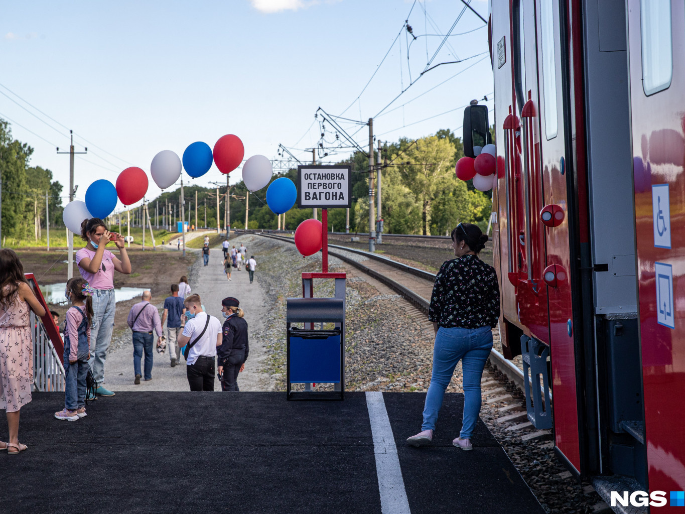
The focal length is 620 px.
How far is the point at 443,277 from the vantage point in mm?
4855

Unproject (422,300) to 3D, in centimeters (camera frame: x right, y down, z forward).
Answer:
(199, 109, 1546)

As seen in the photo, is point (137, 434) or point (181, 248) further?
point (181, 248)

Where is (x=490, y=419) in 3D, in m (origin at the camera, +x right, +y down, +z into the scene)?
(1.51, 1.66, 6.35)

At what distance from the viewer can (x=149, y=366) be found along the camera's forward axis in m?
12.5

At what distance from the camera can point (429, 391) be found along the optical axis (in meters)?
4.98

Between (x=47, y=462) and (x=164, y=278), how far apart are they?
1577 inches

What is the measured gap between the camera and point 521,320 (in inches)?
187

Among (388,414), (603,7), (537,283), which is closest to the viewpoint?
(603,7)

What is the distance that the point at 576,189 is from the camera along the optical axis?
11.0 ft

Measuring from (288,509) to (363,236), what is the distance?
53.3 meters

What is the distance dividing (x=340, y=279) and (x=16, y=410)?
339 centimetres

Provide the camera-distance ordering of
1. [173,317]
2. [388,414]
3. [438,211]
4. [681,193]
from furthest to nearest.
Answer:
[438,211], [173,317], [388,414], [681,193]

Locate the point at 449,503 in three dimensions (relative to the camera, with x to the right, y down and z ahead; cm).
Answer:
(68, 156, 392)

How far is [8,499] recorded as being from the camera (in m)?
3.94

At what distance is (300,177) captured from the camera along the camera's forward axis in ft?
23.6

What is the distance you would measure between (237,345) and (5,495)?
15.2 ft

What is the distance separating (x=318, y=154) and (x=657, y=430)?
126 feet

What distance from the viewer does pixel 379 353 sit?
11.9m

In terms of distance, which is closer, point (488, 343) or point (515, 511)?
point (515, 511)

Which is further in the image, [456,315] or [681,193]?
[456,315]

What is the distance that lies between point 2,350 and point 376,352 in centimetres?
807

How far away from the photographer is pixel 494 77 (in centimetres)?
532
